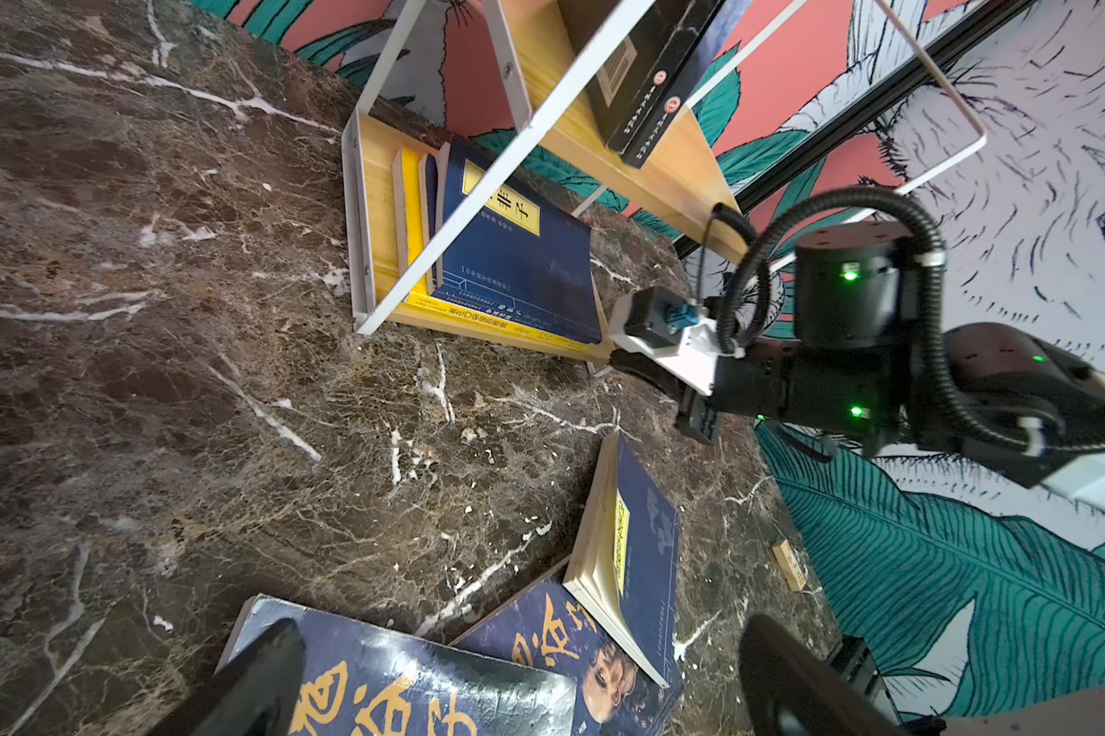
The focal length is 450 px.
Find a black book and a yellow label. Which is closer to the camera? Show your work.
Black book: pixel (657, 45), depth ≈ 22.0 cm
Yellow label: pixel (621, 510), depth ≈ 42.6 cm
Comparison: 22.0 < 42.6
Closer: black book
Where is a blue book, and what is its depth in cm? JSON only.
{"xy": [542, 632], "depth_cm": 33.1}
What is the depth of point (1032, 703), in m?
0.590
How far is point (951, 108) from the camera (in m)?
0.666
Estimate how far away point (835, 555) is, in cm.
75.2
